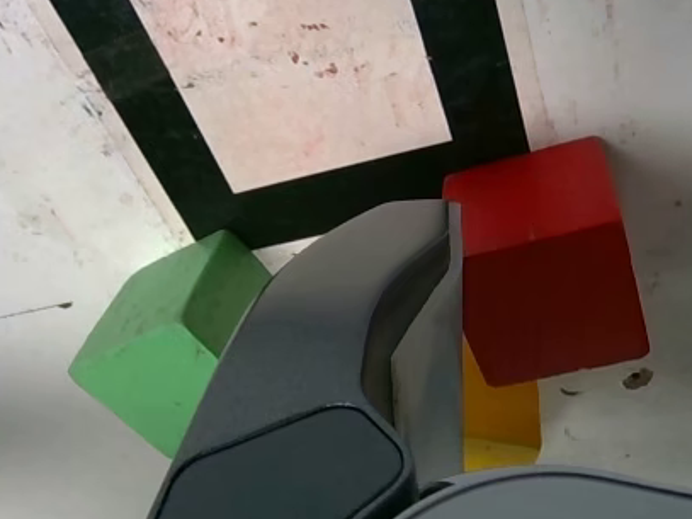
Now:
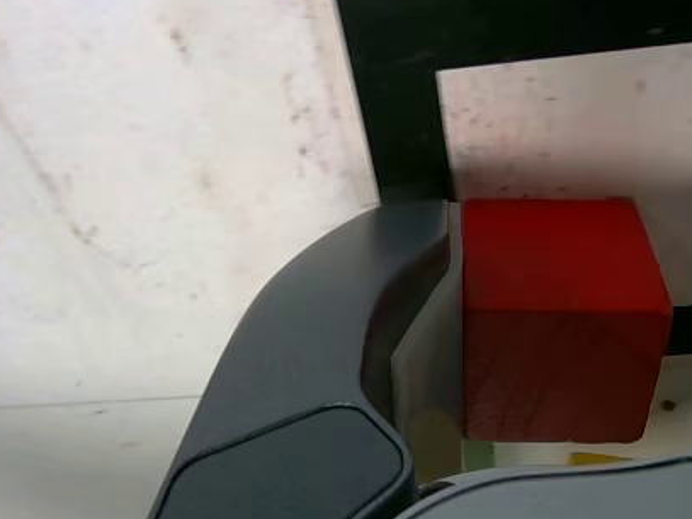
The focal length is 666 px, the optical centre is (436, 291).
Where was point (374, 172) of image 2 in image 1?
[73, 35]
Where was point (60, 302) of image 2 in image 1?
out of view
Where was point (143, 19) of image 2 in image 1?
out of view
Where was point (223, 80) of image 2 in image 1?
out of view
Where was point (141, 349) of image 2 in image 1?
out of view
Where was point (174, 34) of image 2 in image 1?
out of view
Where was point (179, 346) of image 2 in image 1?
out of view
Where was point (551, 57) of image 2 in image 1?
out of view
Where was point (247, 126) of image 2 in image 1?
out of view
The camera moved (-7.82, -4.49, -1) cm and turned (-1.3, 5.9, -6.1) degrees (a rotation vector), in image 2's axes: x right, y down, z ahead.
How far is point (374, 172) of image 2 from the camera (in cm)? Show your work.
Same point in image 1: (73, 35)
Lens distortion: small
With the camera's turn undone = (73, 35) rotated by (1.3, -5.9, 6.1) degrees = (7, -43)
Shift in x = 7 − 374 = -367 px
Pixels from centre = 7 − 436 = -429 px
Depth = (focal length × move right − pixels from centre × move ahead) / shift = (666 × (-7.82) − (-429) × (-1)) / (-367) = (-5208.12 − 429) / (-367) = -5637.12 / (-367) = 15.4 cm
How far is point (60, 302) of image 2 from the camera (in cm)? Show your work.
Same point in image 1: out of view, so can't triangulate
Depth by eye ≈ 18.0 cm
